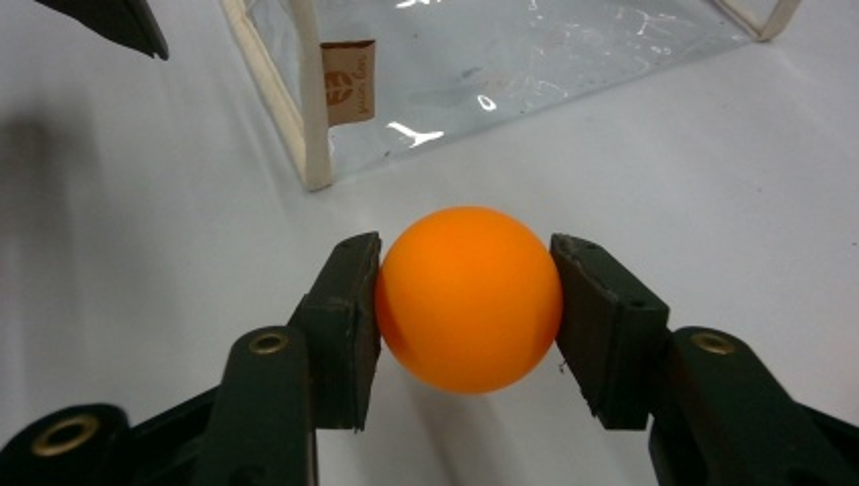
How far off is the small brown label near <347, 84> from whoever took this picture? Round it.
0.14 metres
